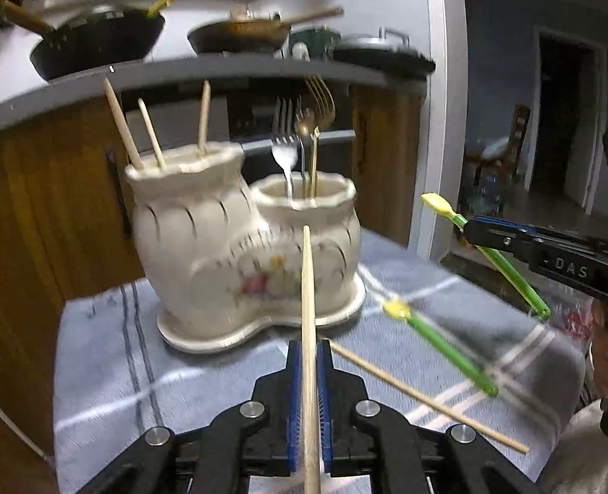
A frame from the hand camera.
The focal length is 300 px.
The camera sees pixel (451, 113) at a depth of 100.5 cm.
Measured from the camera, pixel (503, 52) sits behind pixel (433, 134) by 125.6 cm.
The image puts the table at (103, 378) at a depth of 19.8 cm.
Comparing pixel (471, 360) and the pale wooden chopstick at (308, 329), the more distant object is pixel (471, 360).
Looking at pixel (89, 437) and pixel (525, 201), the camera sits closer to pixel (89, 437).
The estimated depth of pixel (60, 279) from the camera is 39.6 cm.
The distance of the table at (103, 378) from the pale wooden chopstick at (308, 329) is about 19.8 cm.
